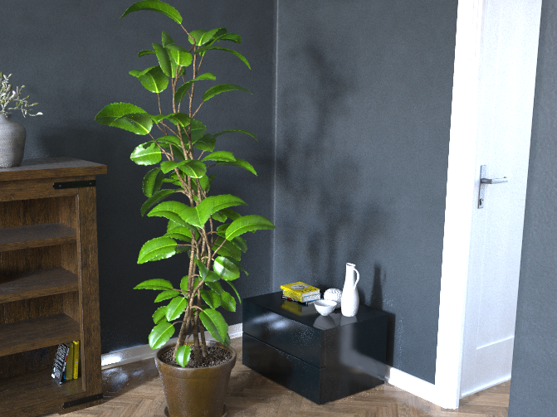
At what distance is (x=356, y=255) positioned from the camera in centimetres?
403

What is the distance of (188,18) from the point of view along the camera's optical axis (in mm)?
4025

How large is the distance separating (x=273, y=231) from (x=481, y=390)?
1.56 meters

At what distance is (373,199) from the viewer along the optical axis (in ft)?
12.7

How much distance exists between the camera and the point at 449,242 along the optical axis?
3.47m

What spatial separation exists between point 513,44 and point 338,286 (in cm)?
158

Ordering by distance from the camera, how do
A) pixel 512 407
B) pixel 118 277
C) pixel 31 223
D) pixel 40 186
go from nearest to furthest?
pixel 512 407, pixel 40 186, pixel 31 223, pixel 118 277

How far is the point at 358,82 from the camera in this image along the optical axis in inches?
154

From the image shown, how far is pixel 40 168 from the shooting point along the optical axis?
3176 mm

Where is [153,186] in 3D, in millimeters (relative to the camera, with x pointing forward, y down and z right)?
(3489, -106, -595)

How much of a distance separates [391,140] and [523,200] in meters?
0.76

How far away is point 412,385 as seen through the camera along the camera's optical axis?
3.75 m

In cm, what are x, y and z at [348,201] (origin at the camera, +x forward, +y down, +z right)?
(404, -4, 38)

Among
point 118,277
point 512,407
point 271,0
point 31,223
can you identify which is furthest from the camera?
point 271,0

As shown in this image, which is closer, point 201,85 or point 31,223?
point 31,223

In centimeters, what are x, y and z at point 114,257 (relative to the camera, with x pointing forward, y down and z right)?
(395, 26, -89)

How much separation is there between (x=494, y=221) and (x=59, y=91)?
225 centimetres

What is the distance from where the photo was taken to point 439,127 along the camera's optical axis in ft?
11.5

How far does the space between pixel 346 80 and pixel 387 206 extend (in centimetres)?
72

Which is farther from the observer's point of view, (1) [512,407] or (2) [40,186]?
(2) [40,186]

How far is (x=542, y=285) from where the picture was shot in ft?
6.06

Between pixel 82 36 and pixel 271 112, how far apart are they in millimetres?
1247

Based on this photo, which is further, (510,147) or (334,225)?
(334,225)
